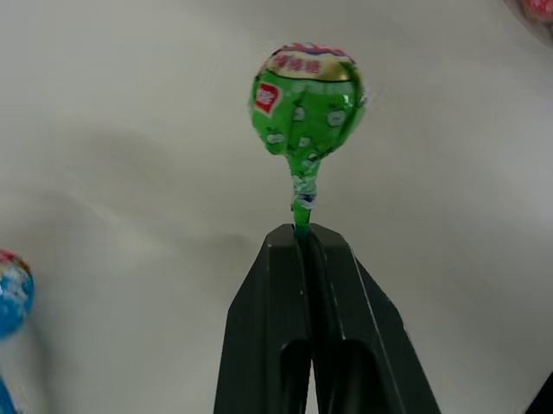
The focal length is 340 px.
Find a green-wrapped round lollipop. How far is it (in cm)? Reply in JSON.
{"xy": [307, 105], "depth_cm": 7.8}
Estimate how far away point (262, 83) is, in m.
0.082
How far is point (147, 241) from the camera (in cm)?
11.6
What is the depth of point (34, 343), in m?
0.103
